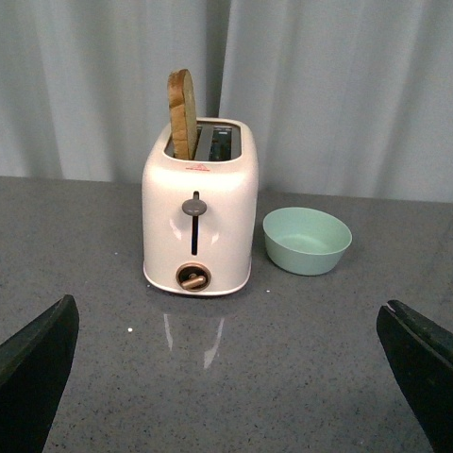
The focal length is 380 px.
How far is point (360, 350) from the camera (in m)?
0.394
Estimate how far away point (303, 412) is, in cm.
33.2
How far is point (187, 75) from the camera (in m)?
0.431
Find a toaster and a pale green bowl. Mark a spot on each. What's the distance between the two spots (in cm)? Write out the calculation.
Toaster: at (198, 202), depth: about 36.2 cm
Pale green bowl: at (308, 240), depth: about 56.4 cm
Gap across the image: about 17.3 cm
Depth gap = 56.4 - 36.2 = 20.2 cm
Total distance = sqrt(gap across the image^2 + depth gap^2) = sqrt(17.3^2 + 20.2^2) = 26.6 cm
